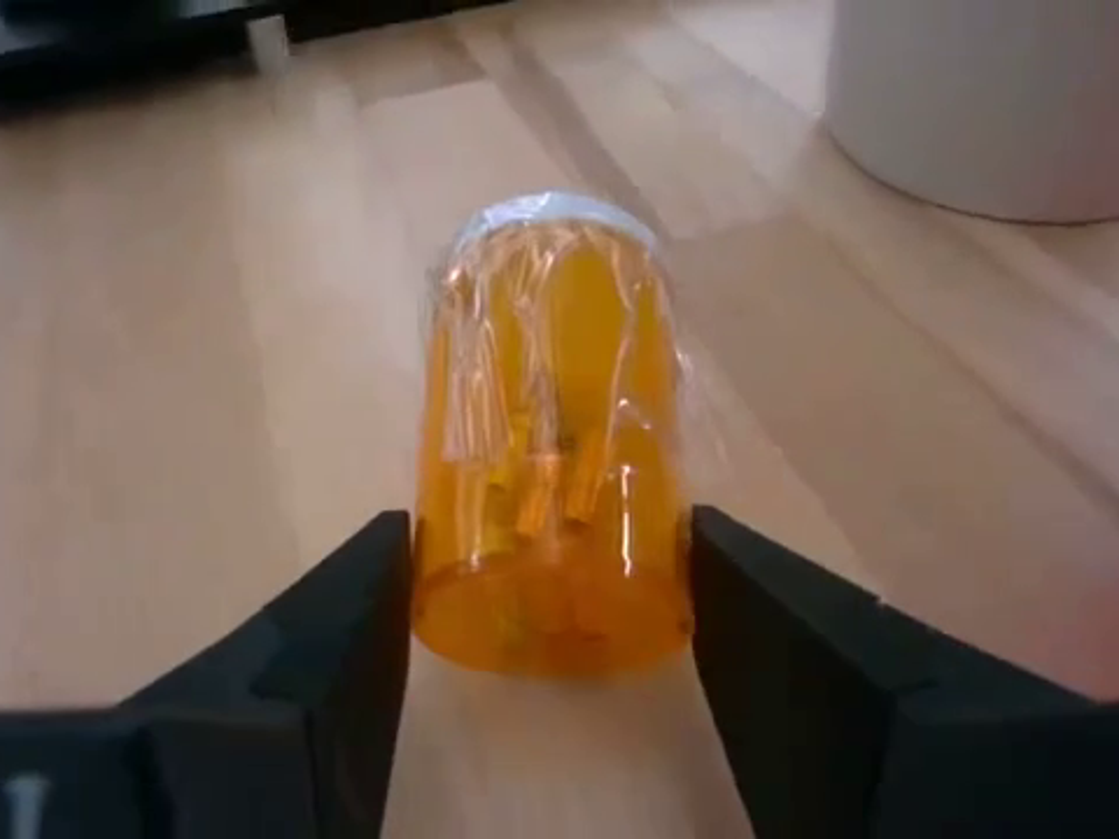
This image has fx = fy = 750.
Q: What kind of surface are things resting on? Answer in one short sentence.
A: They are on a light, wood-look surface.
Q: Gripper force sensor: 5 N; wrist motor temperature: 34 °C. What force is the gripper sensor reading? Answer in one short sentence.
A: The gripper force sensor reads 5 N.
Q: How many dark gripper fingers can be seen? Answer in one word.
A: Two
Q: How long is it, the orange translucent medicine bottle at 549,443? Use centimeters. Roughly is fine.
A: approx. 7 centimetres
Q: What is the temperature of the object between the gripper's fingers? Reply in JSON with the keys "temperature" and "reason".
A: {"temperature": null, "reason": "A photo can't show how warm or cold the object is, so I can't tell."}
